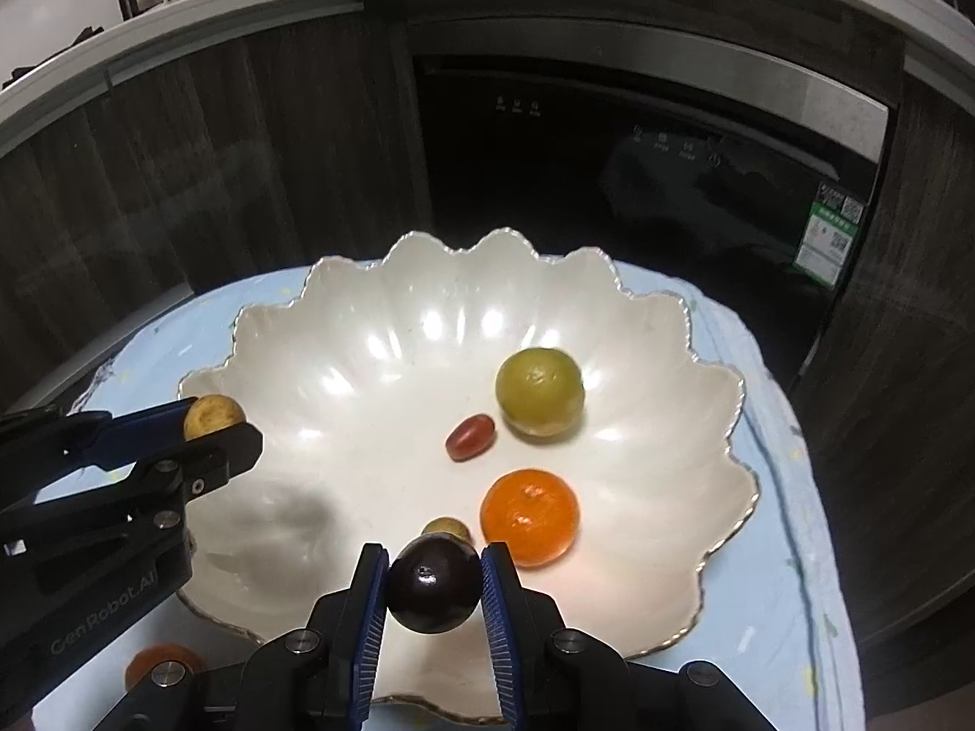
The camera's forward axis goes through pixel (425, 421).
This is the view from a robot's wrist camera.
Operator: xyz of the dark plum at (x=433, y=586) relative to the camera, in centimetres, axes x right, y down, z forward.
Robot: (0.0, 3.8, 10.7)
